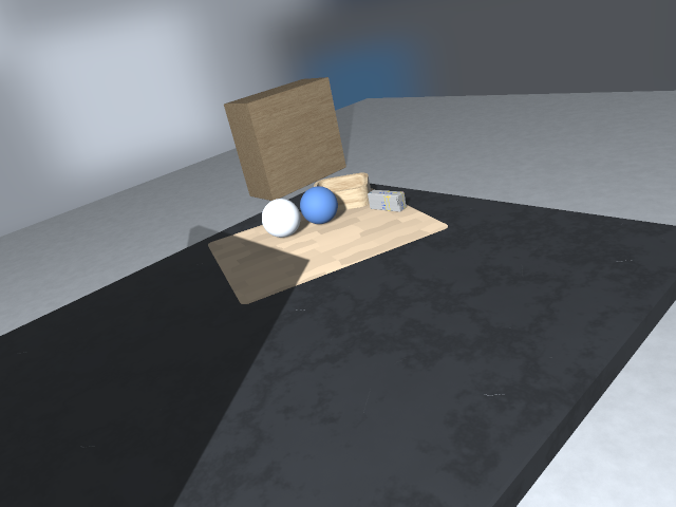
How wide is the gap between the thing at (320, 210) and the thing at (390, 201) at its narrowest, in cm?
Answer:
4.8 centimetres
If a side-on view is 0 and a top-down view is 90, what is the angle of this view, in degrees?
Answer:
25 degrees
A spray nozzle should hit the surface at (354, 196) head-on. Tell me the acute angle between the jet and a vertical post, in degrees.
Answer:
90 degrees
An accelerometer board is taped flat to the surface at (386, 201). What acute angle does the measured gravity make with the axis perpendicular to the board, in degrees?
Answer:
89 degrees
